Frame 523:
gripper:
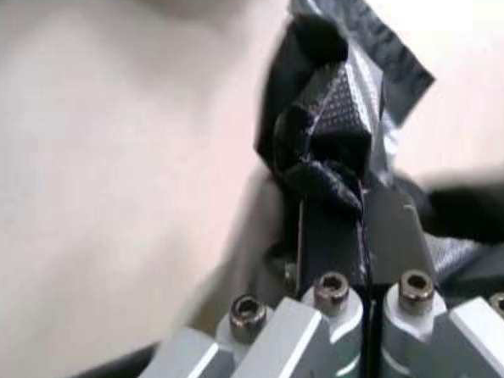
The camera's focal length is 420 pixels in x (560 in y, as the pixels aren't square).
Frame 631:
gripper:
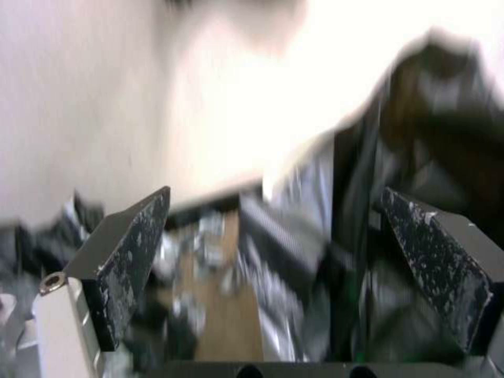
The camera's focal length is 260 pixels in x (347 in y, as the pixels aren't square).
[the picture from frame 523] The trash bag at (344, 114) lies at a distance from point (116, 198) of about 0.343 metres.
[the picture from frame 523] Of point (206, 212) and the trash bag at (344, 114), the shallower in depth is the trash bag at (344, 114).
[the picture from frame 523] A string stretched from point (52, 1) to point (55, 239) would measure 0.163 metres.
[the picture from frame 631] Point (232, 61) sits 0.470 metres from the camera.
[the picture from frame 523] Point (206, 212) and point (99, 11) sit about 0.200 metres from each other.
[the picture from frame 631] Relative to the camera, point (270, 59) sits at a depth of 0.495 metres.
